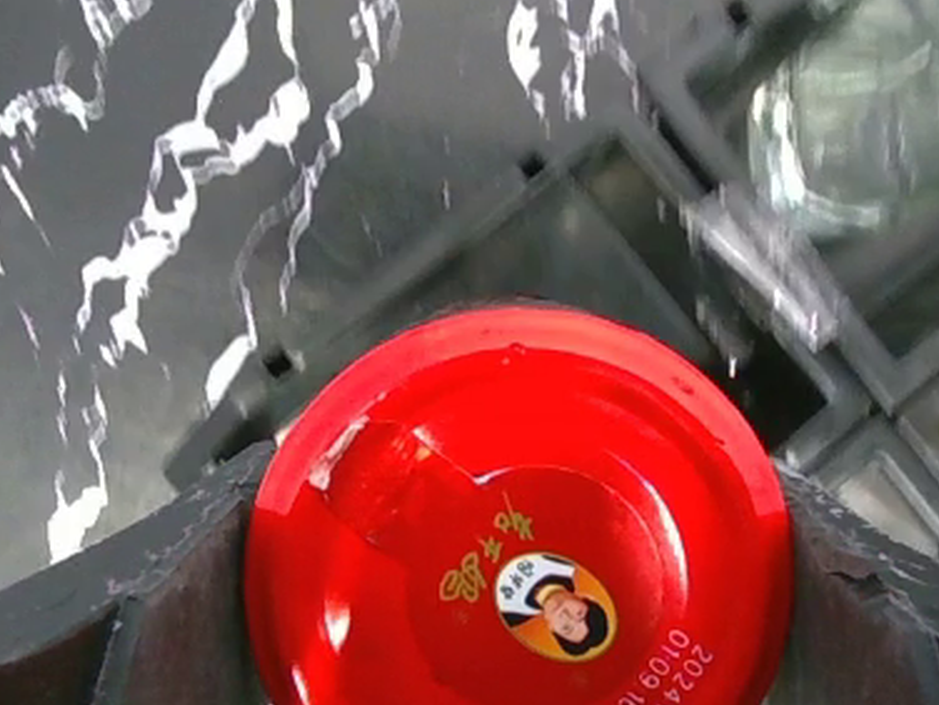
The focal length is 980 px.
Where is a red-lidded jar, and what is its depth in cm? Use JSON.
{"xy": [520, 588], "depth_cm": 11.0}
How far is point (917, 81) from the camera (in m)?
0.313
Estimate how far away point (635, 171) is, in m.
0.281
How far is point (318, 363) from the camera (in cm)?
26.7
